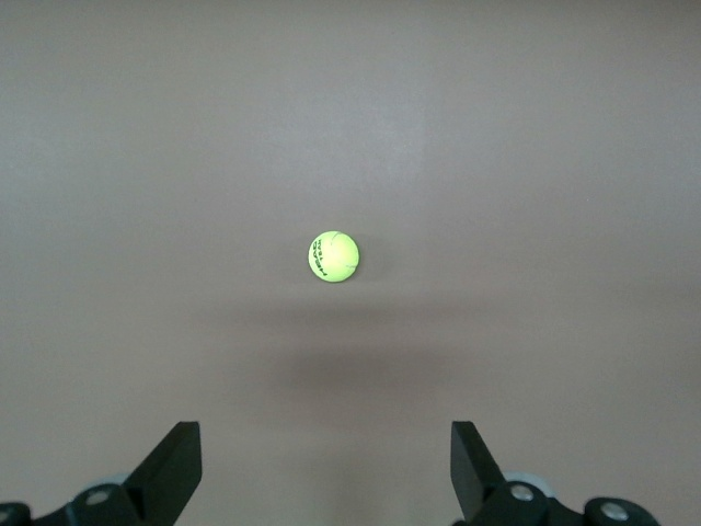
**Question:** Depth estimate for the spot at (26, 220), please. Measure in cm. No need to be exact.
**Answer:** 60 centimetres

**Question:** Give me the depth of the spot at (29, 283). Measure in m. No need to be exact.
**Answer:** 0.61 metres

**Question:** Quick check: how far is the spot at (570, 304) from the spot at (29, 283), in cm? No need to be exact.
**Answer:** 78 centimetres

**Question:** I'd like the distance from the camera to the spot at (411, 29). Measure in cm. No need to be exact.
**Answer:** 55 centimetres

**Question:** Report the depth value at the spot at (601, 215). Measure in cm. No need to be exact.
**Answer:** 58 centimetres

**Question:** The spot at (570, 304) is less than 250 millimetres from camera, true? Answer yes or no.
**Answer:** no

